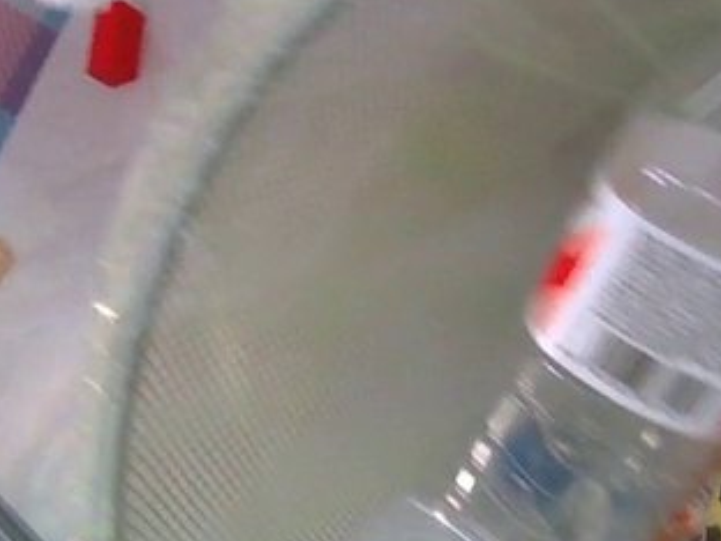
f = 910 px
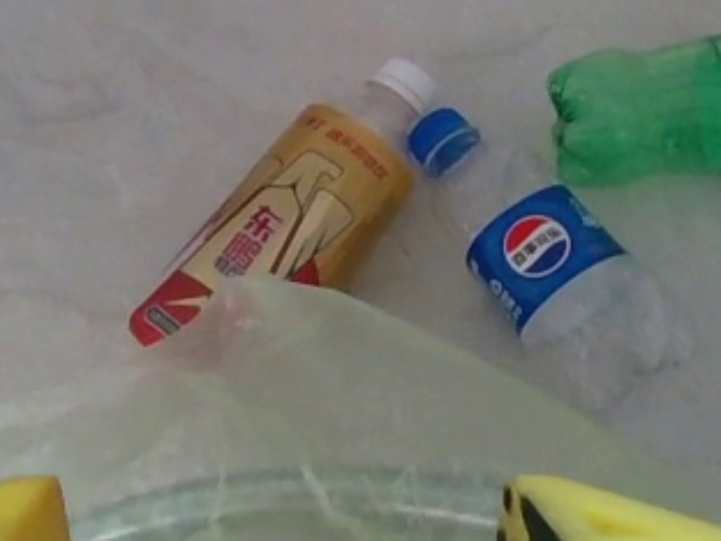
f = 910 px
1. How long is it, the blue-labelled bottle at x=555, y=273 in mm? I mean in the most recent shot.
148 mm.
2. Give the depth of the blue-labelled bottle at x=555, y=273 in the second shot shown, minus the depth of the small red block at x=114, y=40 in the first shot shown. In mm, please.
-334 mm.
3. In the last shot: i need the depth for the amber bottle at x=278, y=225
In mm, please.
402 mm.
